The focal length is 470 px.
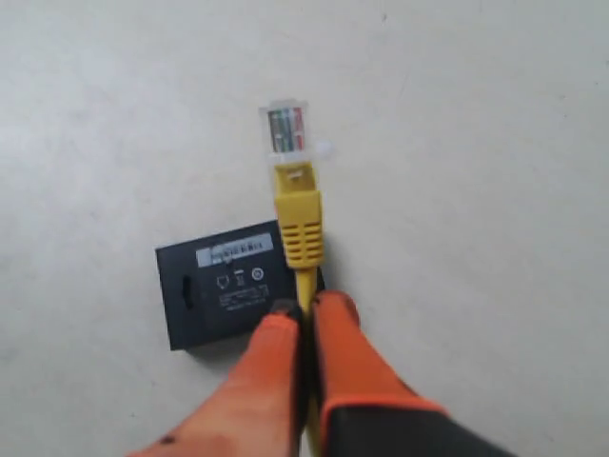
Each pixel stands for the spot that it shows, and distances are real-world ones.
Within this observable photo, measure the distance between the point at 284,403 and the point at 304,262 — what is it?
0.145 feet

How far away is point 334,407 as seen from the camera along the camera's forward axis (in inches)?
2.77

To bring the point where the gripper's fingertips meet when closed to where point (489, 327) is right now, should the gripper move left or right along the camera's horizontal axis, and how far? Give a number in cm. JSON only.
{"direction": "right", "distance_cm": 9.7}

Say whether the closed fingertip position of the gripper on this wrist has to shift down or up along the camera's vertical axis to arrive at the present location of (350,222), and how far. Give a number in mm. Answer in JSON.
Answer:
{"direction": "up", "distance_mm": 26}

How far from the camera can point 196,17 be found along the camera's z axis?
0.309m

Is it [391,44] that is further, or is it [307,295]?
[391,44]

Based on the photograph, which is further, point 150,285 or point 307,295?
point 150,285

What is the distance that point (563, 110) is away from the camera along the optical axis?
0.919ft

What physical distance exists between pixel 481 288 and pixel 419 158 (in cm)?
8.1

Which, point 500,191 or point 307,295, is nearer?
point 307,295

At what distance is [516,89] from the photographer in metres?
0.285

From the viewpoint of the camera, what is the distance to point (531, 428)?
9.32 inches

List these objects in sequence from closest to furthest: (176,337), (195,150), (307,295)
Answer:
(307,295) < (176,337) < (195,150)

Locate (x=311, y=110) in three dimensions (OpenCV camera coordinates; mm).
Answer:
(5, -61, 288)

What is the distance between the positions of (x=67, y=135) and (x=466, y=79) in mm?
247

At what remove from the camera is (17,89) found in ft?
0.986

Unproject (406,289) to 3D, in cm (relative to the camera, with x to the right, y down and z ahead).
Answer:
(5.7, 4.4, 25.7)

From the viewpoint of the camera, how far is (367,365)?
8.3 centimetres

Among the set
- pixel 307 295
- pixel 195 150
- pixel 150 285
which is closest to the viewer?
pixel 307 295

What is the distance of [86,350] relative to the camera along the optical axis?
10.10 inches

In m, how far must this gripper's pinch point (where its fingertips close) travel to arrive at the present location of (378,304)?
0.143

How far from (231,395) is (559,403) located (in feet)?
0.743

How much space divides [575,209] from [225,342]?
8.16 inches

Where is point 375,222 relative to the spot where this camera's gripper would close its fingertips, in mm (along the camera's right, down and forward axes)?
(40, -26, 148)

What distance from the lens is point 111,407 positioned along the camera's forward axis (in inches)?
9.79

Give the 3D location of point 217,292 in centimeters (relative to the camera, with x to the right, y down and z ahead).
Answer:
(-4.3, 4.2, 23.7)

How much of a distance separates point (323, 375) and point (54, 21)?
0.323 m
